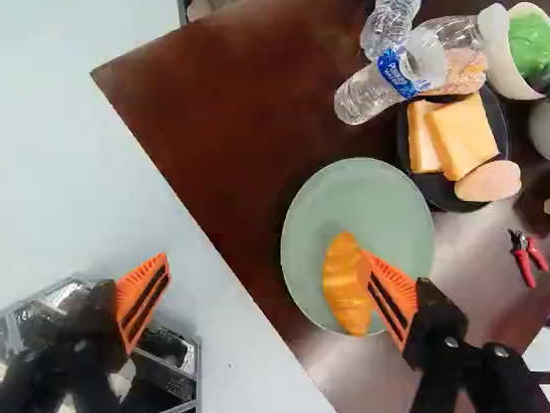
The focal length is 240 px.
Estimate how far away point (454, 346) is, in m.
0.105
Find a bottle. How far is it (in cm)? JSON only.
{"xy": [388, 25], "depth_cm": 32.9}
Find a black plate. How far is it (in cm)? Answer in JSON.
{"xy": [438, 190], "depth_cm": 40.2}
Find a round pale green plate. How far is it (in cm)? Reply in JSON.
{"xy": [361, 196], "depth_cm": 36.7}
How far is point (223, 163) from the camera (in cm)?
32.2
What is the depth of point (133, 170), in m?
0.982
